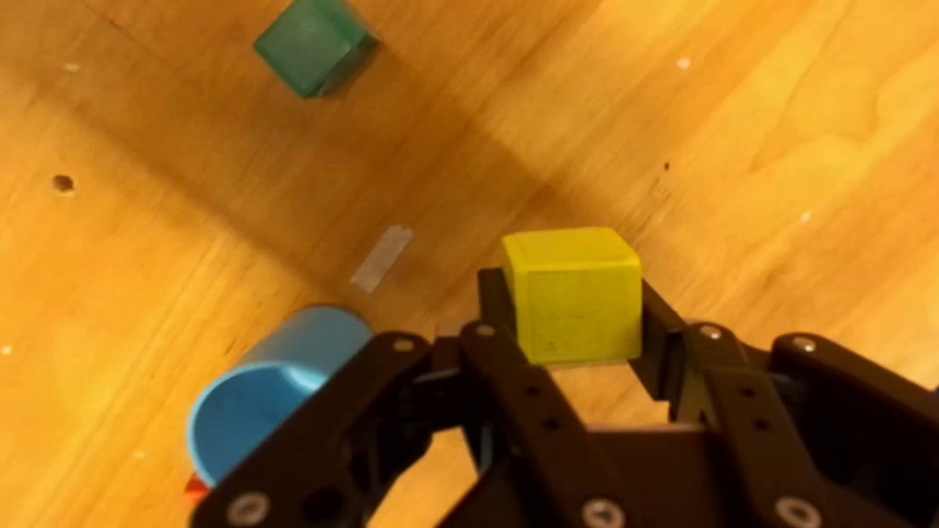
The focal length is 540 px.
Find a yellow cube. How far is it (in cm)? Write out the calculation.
Pixel: (577, 313)
Opposite edges: (513, 299), (640, 292)
Apparent span = √((640 − 513)² + (299 − 292)²) = 127 px
True span ≈ 3.4 cm
Distance from the camera = focal length × true span / apparent span = 540 × 3.4 / 127 = 14.5 cm
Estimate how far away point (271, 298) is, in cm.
27.0
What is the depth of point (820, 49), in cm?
24.5
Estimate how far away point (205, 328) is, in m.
0.274
